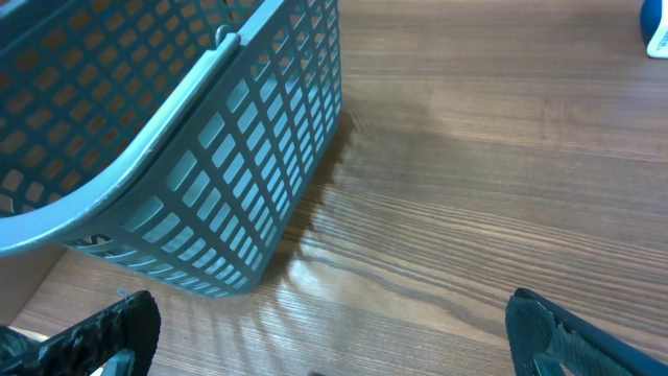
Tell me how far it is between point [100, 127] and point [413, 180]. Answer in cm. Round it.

Roughly 41 cm.

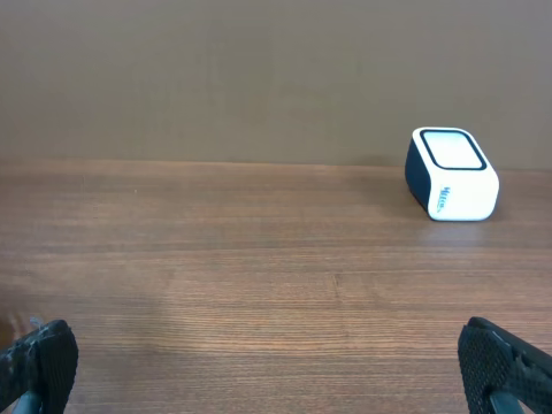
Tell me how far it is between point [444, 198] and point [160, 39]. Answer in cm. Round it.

Roughly 44 cm.

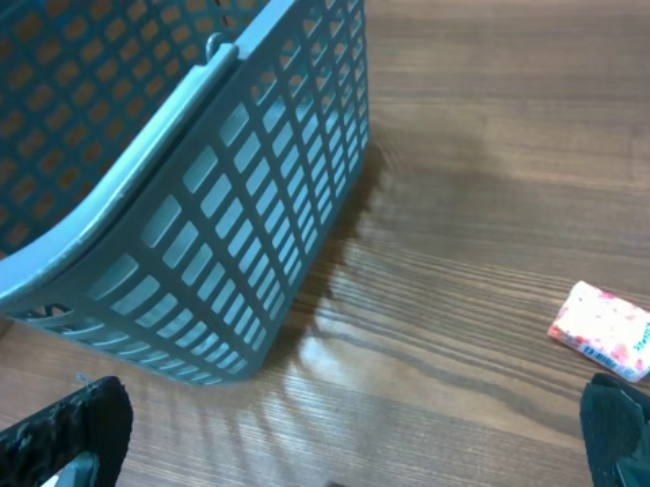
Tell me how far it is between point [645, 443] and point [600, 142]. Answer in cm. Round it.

Roughly 52 cm.

